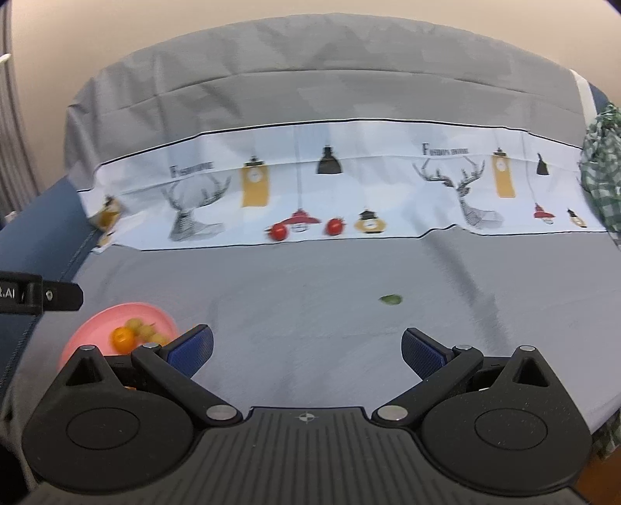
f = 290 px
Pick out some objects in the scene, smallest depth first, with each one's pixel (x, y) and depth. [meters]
1. orange fruit: [123, 339], 0.320 m
2. green grape: [145, 332], 0.346 m
3. pink plate: [96, 331], 0.350 m
4. green grape: [134, 324], 0.351 m
5. green leaf: [392, 299], 0.401 m
6. red tomato: [335, 226], 0.520 m
7. red tomato: [278, 232], 0.522 m

